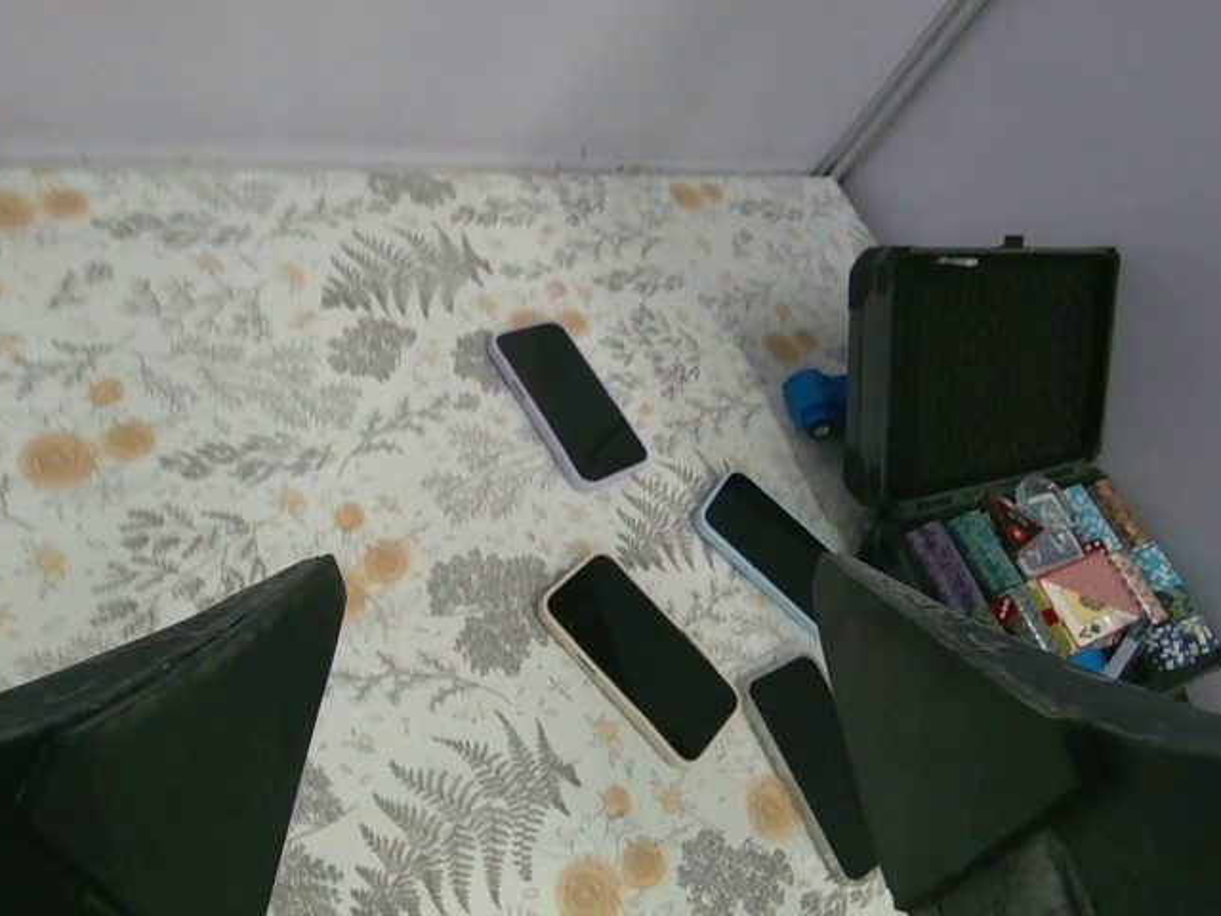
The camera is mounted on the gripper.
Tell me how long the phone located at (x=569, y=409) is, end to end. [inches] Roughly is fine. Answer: around 6 inches
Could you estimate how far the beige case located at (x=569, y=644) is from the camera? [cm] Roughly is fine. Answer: around 55 centimeters
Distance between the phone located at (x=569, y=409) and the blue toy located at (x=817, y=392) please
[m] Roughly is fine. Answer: around 0.24 meters
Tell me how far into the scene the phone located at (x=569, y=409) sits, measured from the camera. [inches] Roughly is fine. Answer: around 26 inches
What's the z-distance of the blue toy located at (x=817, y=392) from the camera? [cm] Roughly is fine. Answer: around 74 centimeters
